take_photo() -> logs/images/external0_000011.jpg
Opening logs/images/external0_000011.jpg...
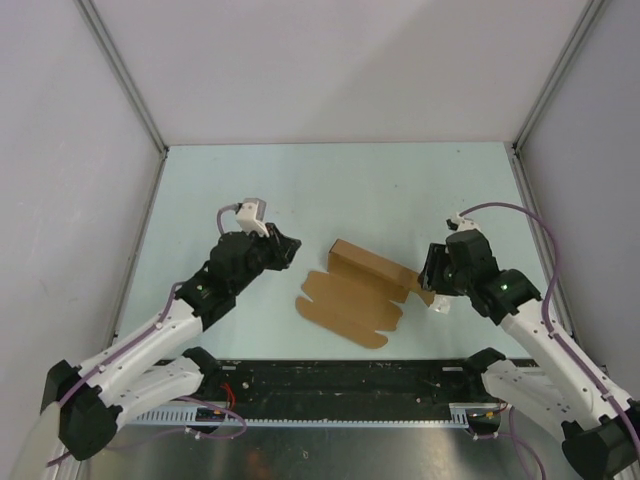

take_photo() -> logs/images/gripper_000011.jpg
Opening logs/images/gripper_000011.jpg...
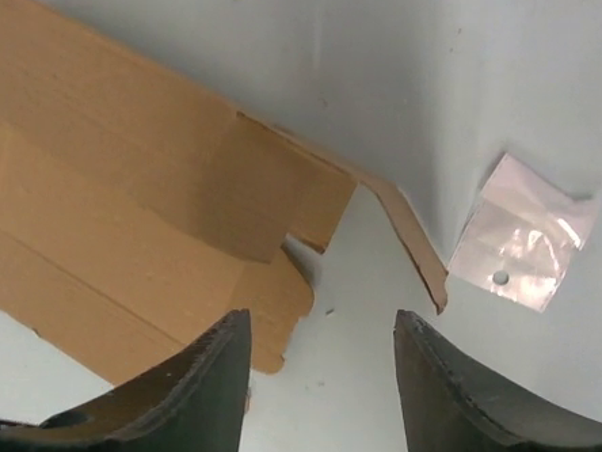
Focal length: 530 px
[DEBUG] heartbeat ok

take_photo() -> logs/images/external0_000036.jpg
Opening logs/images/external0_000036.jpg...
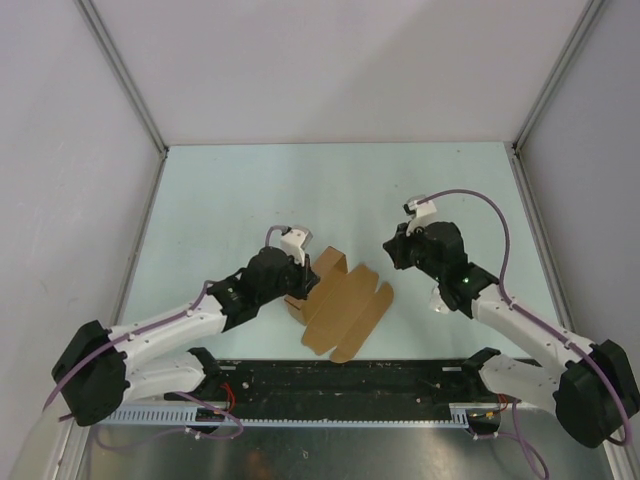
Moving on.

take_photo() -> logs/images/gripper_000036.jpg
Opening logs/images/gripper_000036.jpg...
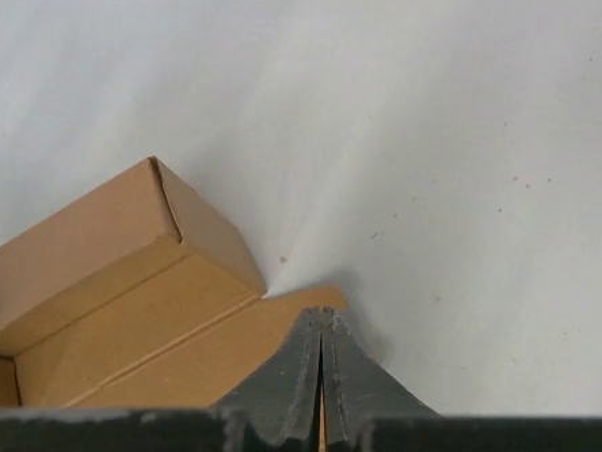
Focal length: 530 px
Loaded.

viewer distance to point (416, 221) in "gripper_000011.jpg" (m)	0.26
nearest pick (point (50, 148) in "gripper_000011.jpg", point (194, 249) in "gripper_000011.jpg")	point (50, 148) in "gripper_000011.jpg"
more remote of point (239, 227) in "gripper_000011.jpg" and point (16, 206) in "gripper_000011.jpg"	point (16, 206) in "gripper_000011.jpg"
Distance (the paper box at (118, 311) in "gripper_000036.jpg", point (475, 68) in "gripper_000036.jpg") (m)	0.27
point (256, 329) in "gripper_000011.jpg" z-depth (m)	0.30
